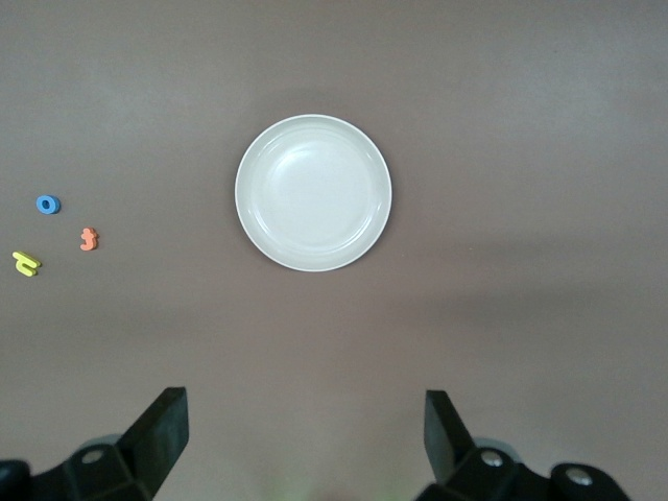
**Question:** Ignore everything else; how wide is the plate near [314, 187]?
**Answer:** 198 millimeters

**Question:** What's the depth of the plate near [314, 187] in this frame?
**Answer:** 528 millimeters

